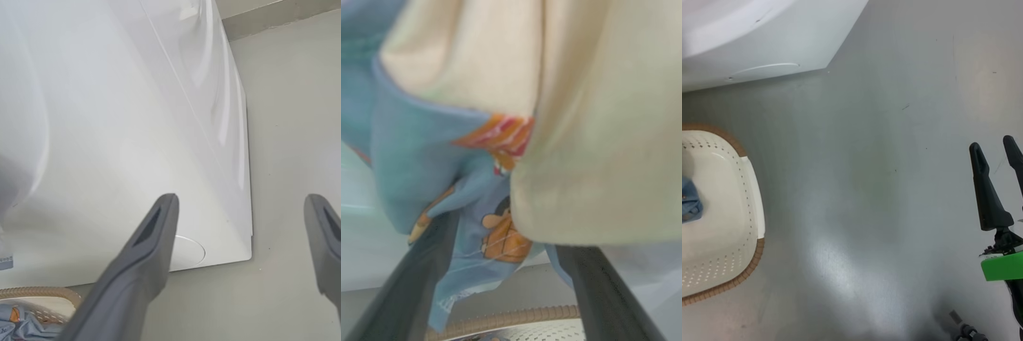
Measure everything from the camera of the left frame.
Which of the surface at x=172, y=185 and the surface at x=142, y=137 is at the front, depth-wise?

The surface at x=142, y=137.

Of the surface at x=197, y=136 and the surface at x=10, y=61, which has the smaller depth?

The surface at x=10, y=61.

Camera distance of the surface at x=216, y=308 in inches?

Approx. 16.4 inches.

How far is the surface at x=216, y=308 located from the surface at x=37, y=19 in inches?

Approx. 14.7 inches.

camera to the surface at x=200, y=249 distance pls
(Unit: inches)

Approx. 15.9 inches.

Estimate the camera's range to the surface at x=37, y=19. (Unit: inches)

Approx. 7.9 inches.

